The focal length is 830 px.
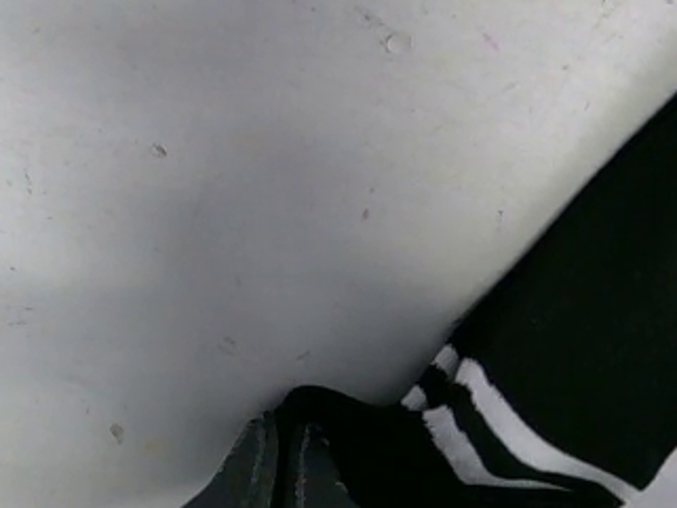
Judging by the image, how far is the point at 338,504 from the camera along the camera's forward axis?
99 millimetres

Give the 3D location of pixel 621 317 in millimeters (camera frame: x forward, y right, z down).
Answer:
(159, 54, 12)

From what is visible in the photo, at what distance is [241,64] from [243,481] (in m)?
0.056

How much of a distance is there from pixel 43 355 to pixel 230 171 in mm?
41

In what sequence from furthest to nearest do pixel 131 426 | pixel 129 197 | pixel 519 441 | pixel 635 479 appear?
pixel 635 479
pixel 519 441
pixel 131 426
pixel 129 197

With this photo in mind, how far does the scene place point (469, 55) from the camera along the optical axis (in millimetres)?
126

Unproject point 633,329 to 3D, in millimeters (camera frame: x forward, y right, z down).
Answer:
(162, 58, 15)

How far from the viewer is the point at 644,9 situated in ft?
0.435

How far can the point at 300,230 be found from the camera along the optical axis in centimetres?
13.1

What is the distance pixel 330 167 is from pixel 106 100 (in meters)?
0.034

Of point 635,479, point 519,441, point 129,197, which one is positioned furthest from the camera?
point 635,479

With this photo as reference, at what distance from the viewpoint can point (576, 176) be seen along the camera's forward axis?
144 mm

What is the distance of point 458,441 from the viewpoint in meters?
0.158

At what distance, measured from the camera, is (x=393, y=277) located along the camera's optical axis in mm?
142

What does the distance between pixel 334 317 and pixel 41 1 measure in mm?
67

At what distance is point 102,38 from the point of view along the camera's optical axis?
10.8 cm

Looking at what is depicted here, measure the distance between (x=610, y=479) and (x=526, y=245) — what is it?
64 mm

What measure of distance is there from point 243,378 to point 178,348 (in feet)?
0.045

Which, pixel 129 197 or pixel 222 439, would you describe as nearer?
pixel 129 197

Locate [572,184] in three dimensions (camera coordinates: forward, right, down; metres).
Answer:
(0.145, 0.040, -0.012)

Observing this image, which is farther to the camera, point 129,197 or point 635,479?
point 635,479

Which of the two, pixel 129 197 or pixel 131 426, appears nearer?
pixel 129 197

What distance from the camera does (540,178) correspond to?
0.466ft
